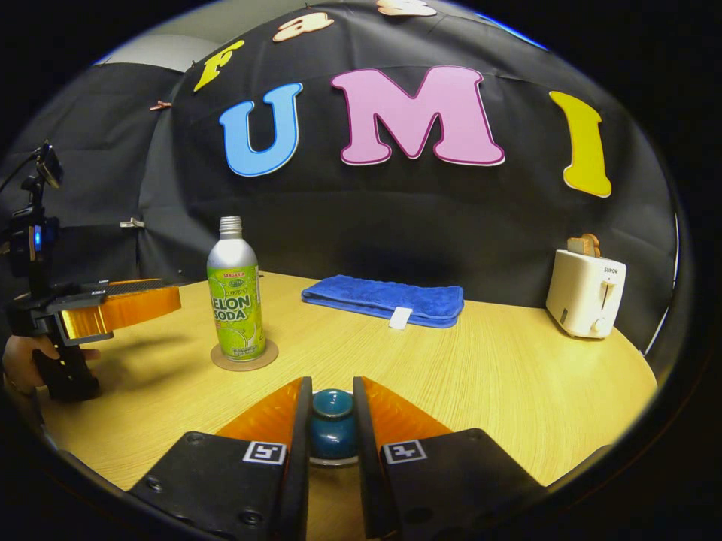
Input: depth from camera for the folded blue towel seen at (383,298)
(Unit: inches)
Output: 21.0 inches
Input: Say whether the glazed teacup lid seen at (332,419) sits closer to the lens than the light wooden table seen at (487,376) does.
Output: yes
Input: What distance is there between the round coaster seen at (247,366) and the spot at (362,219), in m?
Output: 0.482 metres
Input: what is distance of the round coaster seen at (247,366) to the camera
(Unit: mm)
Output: 268 millimetres
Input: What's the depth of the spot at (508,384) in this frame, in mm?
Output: 238 millimetres
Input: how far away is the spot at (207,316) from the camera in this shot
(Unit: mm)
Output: 408 millimetres
